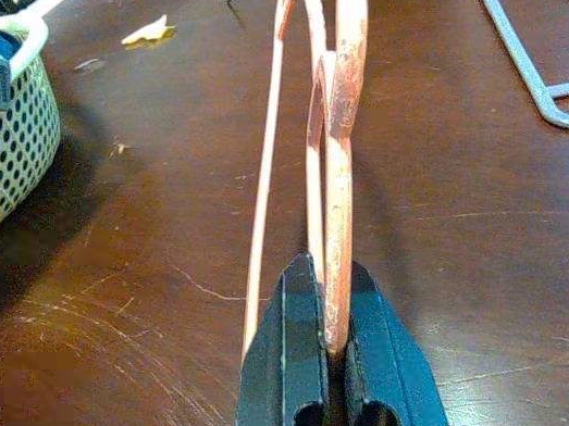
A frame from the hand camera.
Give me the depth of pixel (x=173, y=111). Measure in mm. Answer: Roughly 387 millimetres.
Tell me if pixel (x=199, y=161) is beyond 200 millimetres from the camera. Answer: Yes.
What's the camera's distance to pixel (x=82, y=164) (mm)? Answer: Roughly 371 millimetres.
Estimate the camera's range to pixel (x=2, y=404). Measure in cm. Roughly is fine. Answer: Roughly 23 centimetres.
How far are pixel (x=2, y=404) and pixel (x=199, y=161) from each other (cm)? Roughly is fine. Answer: Roughly 18 centimetres.
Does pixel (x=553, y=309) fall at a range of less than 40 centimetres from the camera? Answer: Yes.
